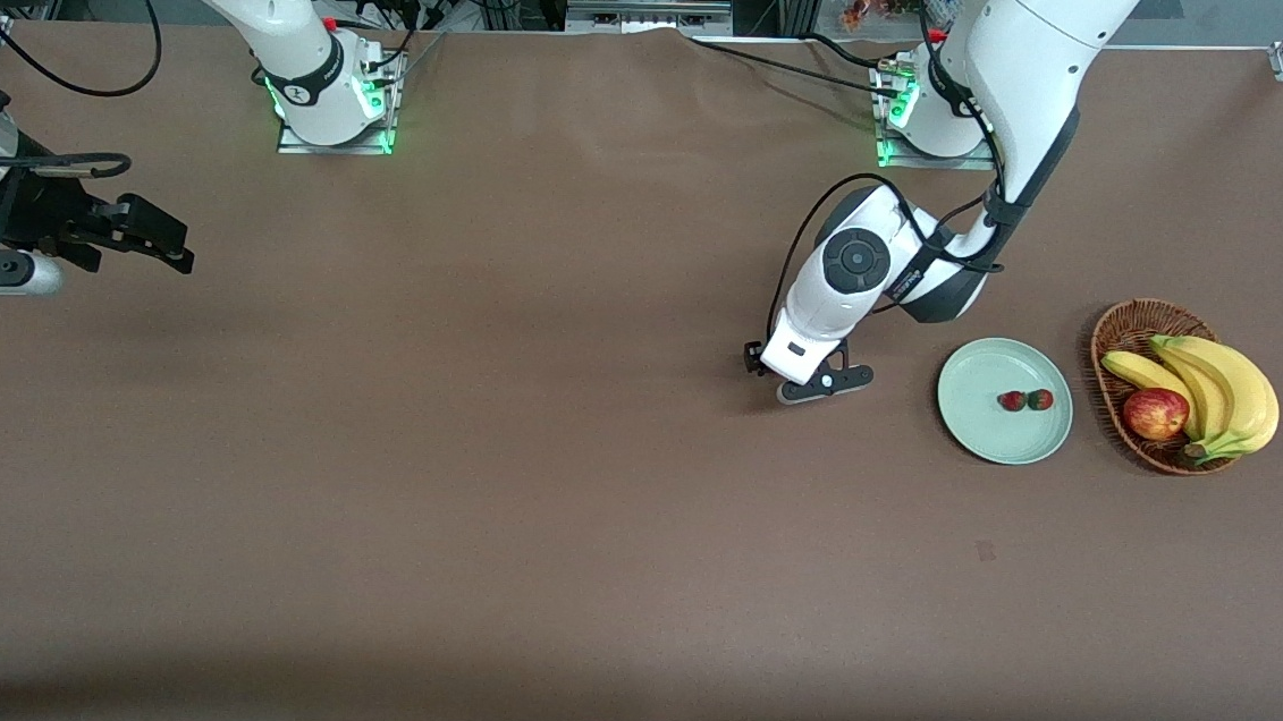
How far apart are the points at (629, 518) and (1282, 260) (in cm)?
113.7
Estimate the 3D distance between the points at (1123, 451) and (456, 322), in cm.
101.6
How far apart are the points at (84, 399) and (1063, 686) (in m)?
1.45
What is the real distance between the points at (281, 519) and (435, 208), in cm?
54.6
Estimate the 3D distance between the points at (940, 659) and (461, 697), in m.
0.64
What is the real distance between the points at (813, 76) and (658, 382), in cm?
63.6
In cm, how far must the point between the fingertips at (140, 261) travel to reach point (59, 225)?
12.3
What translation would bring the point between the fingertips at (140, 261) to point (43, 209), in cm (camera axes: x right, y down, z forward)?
2.1, -1.1, -13.9
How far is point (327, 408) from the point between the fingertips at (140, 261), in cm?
44.0
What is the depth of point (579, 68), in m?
1.29
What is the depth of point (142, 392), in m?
1.12
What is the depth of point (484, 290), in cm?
117.4
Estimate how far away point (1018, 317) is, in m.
1.15
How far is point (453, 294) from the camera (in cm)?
117.0
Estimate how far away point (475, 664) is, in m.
0.99
